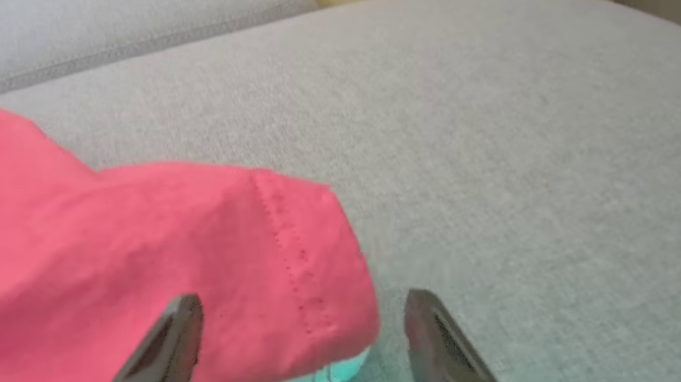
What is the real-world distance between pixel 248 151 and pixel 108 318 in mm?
115

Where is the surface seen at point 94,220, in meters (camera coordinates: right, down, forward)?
(-0.073, 0.009, 0.143)

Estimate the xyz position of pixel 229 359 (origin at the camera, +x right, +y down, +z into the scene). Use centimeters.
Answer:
(-2.7, 4.1, 11.7)

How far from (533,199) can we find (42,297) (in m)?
0.16

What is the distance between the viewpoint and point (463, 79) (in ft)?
0.88

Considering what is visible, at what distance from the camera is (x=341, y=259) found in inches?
5.32

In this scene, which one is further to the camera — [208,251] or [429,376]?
[208,251]

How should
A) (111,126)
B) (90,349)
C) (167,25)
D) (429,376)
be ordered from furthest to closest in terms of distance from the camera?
(167,25) → (111,126) → (90,349) → (429,376)

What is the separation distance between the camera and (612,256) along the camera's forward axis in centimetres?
16.3

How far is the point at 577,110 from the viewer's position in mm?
237

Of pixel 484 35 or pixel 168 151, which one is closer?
pixel 168 151

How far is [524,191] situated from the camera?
0.19m

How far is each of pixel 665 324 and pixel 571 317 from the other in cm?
2.5

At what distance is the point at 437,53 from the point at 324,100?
0.08 meters

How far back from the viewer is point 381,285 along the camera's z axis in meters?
0.16

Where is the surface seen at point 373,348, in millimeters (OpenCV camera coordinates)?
(9, 45, 139)

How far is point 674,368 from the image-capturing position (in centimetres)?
13.1

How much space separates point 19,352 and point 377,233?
0.382 feet

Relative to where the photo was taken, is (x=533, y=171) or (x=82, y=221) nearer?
(x=82, y=221)

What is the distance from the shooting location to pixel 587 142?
0.21 m

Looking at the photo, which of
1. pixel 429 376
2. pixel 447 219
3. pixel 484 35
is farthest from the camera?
pixel 484 35

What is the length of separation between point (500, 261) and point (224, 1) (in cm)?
47.2

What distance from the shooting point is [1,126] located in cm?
20.6
